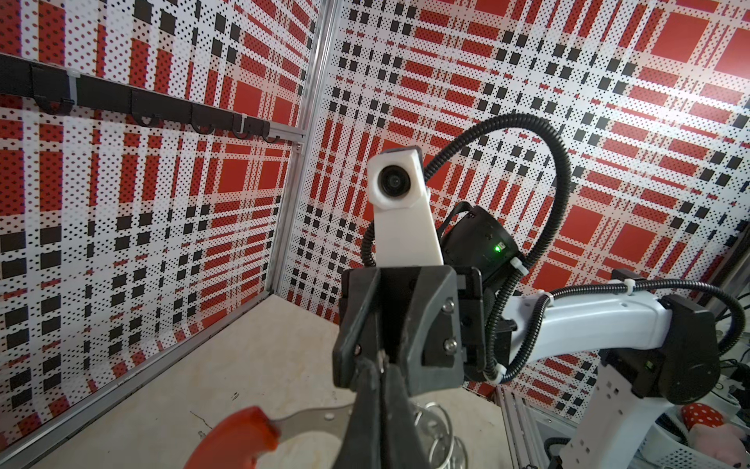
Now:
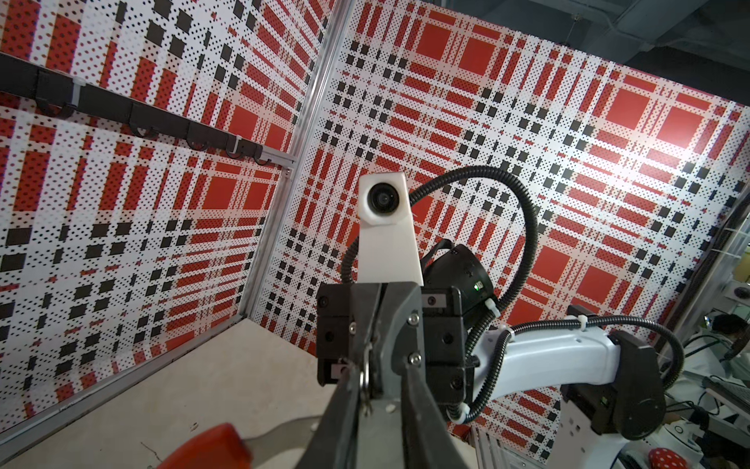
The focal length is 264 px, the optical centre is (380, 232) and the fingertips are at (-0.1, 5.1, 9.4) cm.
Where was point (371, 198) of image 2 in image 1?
[382, 182]
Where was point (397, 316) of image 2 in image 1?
[428, 310]
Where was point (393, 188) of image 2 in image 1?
[403, 170]
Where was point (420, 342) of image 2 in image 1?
[456, 328]
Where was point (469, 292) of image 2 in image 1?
[491, 255]
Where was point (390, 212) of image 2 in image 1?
[402, 195]
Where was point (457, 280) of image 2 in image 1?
[477, 246]
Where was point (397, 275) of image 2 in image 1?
[416, 259]
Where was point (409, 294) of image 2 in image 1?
[441, 283]
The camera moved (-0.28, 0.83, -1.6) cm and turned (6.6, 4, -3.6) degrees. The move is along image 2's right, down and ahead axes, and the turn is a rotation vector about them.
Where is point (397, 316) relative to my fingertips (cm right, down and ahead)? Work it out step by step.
Match in image 1: (428, 310)
Lens distortion: small
Without the rotation = (428, 310) rotated by (-6.6, -4, 3.6) degrees = (405, 346)
Shift in y = 346 - 316 = 30 px
Pixels from centre = 346 - 232 = 114 px
Depth = (focal length · move down - pixels from centre · move ahead) / shift = (264 · 0.83 - 114 · (-1.6)) / 30 = (219.12 - (-182.4)) / 30 = 401.52 / 30 = 13.4 cm
Right of the camera ≈ 0.8 cm
Down from the camera ≈ 4.0 cm
From the fingertips = (right, down, depth) - fingertips = (0.8, 4.0, 13.4) - (-0.1, 5.1, 9.4) = (0.9, -1.1, 4.0) cm
Between the fingers? no
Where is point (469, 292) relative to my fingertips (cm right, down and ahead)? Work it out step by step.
Match in image 1: (491, 255)
Lens distortion: small, but non-square pixels can throw off triangulation
Depth by eye ≈ 24.8 cm
Right of the camera ≈ 8.4 cm
Down from the camera ≈ 5.3 cm
From the fingertips = (right, down, depth) - fingertips = (8.4, 5.3, 24.8) - (-0.1, 5.1, 9.4) = (8.5, 0.2, 15.4) cm
Between the fingers? no
